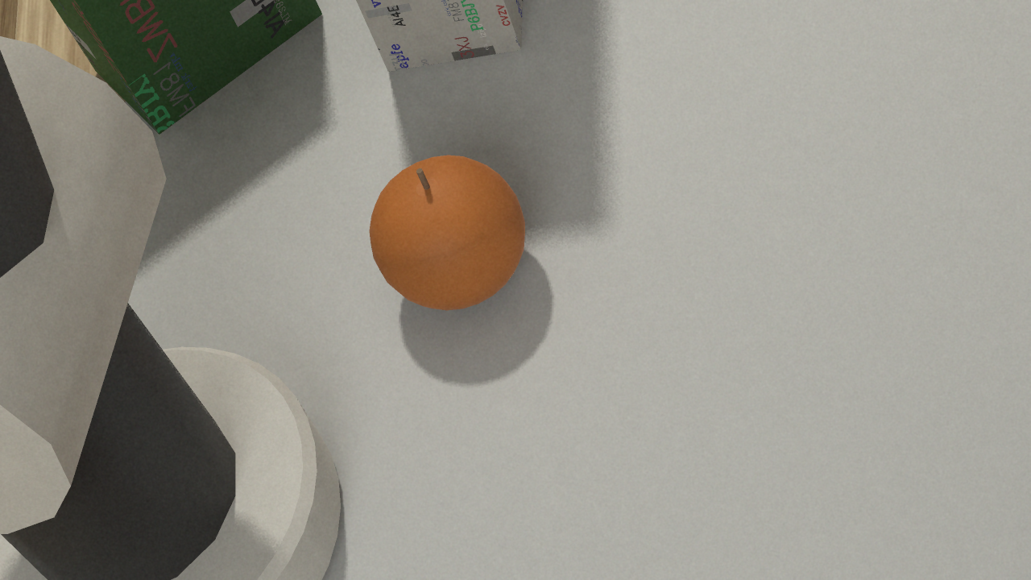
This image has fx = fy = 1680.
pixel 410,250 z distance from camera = 65.4 centimetres.
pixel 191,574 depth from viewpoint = 60.6 centimetres.
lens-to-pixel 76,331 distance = 49.8 centimetres.
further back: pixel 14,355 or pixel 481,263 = Pixel 481,263.
